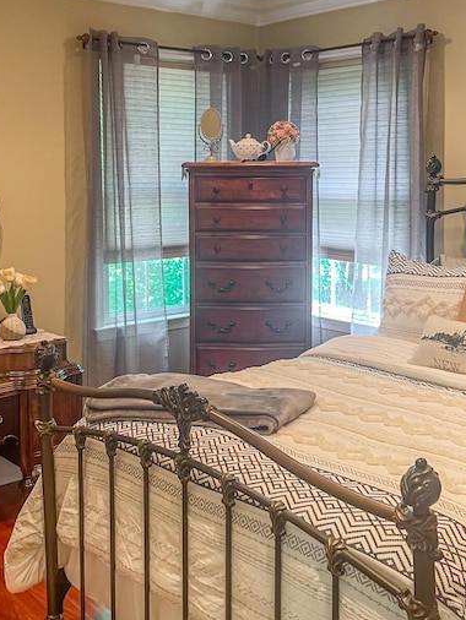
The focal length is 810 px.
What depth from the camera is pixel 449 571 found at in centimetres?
163

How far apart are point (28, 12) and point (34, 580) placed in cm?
287

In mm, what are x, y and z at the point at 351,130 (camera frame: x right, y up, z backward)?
(684, 1039, -4604)

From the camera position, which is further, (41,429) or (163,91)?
(163,91)

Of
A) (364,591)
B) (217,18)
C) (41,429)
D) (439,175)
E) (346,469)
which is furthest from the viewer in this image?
(217,18)

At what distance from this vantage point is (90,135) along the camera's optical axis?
14.3ft

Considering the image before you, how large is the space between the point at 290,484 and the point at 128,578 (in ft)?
2.34

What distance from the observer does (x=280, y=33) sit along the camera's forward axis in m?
5.03

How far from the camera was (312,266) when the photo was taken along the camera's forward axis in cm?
451

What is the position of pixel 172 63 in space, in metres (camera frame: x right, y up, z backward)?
(-0.36, 1.46, -4.69)

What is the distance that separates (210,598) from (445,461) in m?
0.69

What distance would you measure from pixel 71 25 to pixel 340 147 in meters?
1.66

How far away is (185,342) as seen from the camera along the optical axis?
5055mm

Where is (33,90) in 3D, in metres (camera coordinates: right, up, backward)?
(-1.05, 1.16, -4.19)

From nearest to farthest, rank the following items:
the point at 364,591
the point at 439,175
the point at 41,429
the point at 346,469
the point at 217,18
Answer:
the point at 364,591 < the point at 346,469 < the point at 41,429 < the point at 439,175 < the point at 217,18

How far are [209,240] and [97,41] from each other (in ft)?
4.06

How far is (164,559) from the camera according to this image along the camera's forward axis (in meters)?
2.17

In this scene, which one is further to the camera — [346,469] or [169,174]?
[169,174]

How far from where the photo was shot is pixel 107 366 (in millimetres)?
4613

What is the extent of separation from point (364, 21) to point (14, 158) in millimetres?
2090

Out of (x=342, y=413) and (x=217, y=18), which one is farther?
(x=217, y=18)

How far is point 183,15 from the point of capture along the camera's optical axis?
187 inches

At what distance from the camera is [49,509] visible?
252 centimetres
